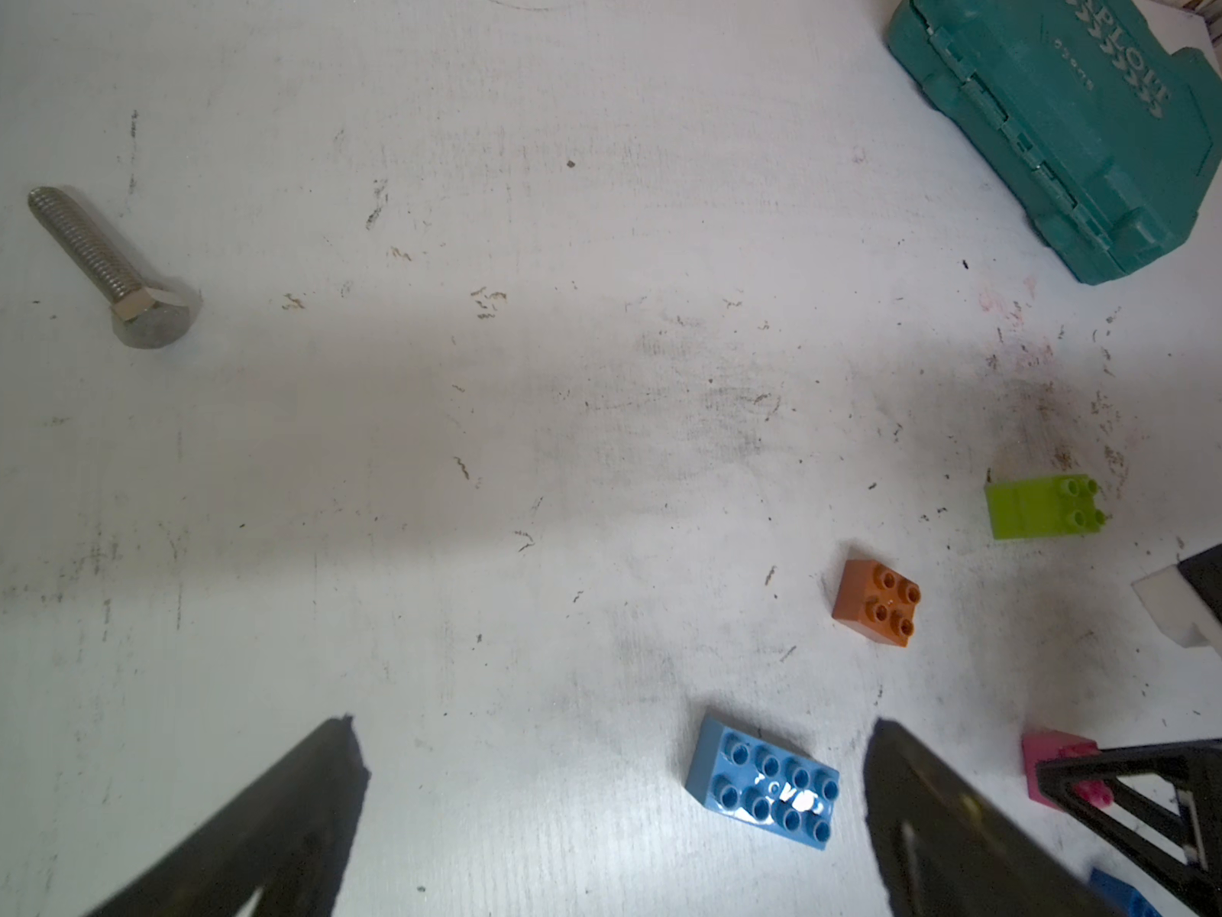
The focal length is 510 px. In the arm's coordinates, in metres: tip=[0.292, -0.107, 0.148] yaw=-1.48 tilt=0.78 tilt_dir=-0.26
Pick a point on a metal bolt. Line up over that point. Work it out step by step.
Metal bolt: pixel (111, 269)
Going straight down, the gripper lands at: (511, 662)
Error right in the image: about -0.158 m
Error up in the image: about 0.139 m
Image right, in the arm's axes = (cos(yaw), sin(yaw)) = (cos(-1.48), sin(-1.48)) = (0.091, -0.996)
Image up, in the arm's axes = (-sin(yaw), cos(yaw)) = (0.996, 0.091)
Move = error right * image right + error up * image up = -0.158 * (0.091, -0.996) + 0.139 * (0.996, 0.091) = (0.124, 0.170) m
New position = tip + move = (0.292, -0.107) + (0.124, 0.170) = (0.416, 0.063) m
Distance to move = sqrt(0.124^2 + 0.170^2) = 0.210 m
Lined up before moving (within 0.02 m)? 0.210 >= 0.02, so no
